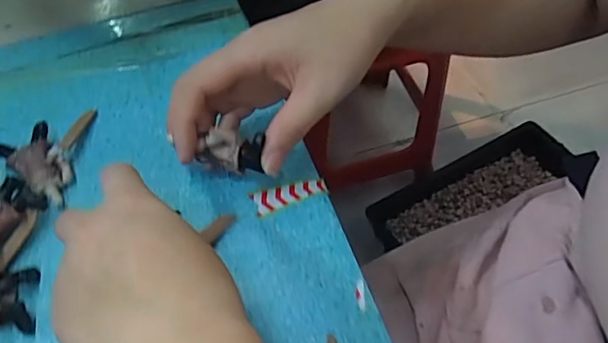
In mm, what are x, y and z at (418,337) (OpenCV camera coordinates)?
(85, 128, 402)

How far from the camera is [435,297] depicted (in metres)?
0.411

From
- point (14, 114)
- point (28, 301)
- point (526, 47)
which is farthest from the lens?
point (526, 47)

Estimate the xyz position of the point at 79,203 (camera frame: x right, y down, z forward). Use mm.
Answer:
(-143, 21, 297)

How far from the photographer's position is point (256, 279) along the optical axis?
278 millimetres

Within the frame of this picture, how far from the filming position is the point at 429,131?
3.437ft

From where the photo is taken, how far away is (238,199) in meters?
0.305

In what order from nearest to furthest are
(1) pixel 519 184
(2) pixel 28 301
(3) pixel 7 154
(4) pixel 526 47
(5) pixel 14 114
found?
(2) pixel 28 301
(3) pixel 7 154
(5) pixel 14 114
(4) pixel 526 47
(1) pixel 519 184

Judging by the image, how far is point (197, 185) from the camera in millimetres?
311

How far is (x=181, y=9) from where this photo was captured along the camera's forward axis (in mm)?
401

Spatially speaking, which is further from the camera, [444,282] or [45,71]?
[444,282]

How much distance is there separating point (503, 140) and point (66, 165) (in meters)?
1.038

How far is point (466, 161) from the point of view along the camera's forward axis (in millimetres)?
1130

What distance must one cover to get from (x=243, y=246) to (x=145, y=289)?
116 millimetres

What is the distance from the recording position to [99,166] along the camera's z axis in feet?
1.038

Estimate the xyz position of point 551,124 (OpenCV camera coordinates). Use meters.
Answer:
(0.608, -0.119, 1.330)

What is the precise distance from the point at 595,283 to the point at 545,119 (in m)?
1.125

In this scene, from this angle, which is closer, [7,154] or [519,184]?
[7,154]

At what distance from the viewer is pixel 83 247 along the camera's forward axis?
19.2cm

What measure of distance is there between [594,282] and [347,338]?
14.8cm

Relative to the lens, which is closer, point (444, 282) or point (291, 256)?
point (291, 256)

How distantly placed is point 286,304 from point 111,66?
22.3 cm

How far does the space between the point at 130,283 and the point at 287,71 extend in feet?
0.466
